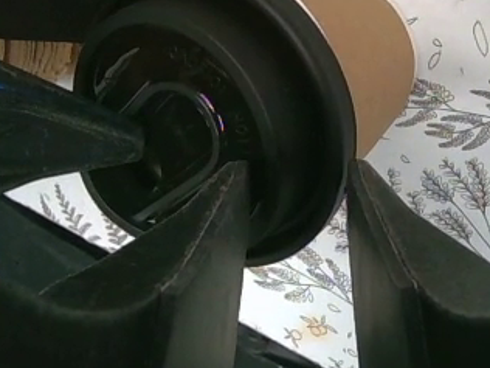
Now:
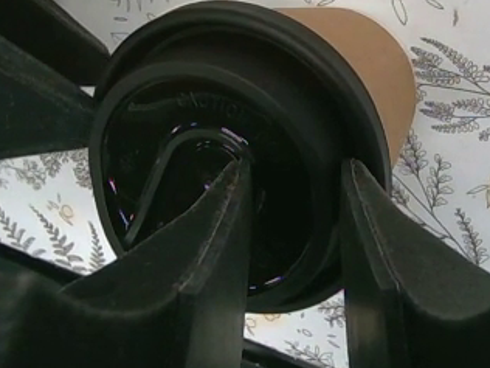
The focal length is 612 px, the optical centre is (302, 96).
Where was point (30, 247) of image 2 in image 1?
[86, 232]
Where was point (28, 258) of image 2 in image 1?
[84, 242]
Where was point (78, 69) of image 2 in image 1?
moved
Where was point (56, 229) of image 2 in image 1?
hidden
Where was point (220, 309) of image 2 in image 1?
on the gripper
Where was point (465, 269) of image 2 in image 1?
on the gripper
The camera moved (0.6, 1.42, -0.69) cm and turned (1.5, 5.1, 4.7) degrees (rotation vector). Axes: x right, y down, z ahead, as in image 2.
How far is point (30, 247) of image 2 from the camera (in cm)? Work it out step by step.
Same point in image 1: (86, 232)
Lens distortion: small
Without the rotation = (86, 232) rotated by (-1.5, -5.1, -4.7) degrees = (34, 274)
Shift in y = 274 − 247 = 27 px
Pixels from centre = 274 − 96 = 178 px
Depth = (focal length × move down − pixels from centre × move ahead) ÷ shift = (612 × 1.42 − 178 × (-0.69)) ÷ 27 = (869.04 − (-122.82)) ÷ 27 = 991.86 ÷ 27 = 36.7 cm
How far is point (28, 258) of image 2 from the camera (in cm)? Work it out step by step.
Same point in image 1: (84, 242)
Lens distortion: small
Without the rotation = (84, 242) rotated by (-1.5, -5.1, -4.7) degrees = (33, 285)
Shift in y = 285 − 258 = 27 px
Pixels from centre = 285 − 96 = 189 px
Depth = (focal length × move down − pixels from centre × move ahead) ÷ shift = (612 × 1.42 − 189 × (-0.69)) ÷ 27 = (869.04 − (-130.41)) ÷ 27 = 999.45 ÷ 27 = 37.0 cm
